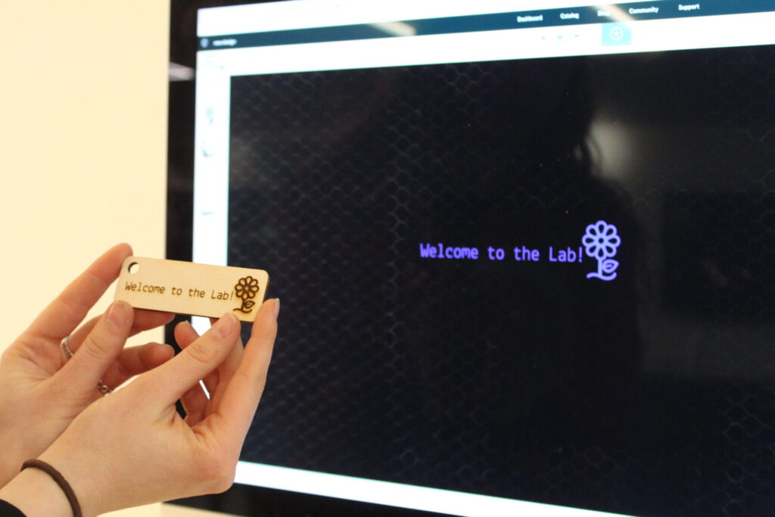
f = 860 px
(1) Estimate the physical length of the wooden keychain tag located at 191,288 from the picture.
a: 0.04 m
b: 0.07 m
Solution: b: 0.07 m
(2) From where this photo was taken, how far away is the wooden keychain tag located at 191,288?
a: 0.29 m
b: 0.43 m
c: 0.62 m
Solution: b: 0.43 m
